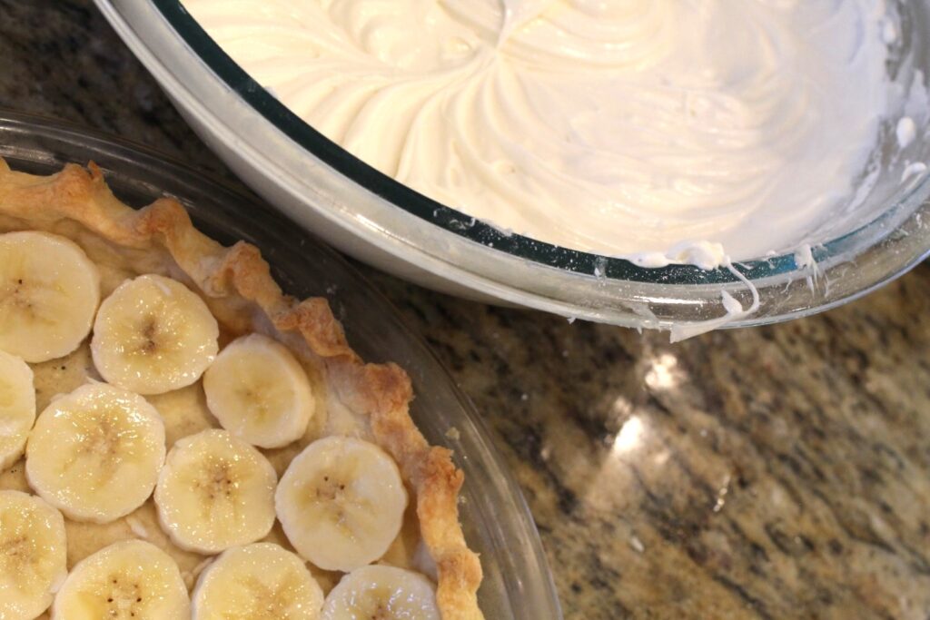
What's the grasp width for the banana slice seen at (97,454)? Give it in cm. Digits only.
3.1
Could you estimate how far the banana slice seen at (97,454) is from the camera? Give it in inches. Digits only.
11.3
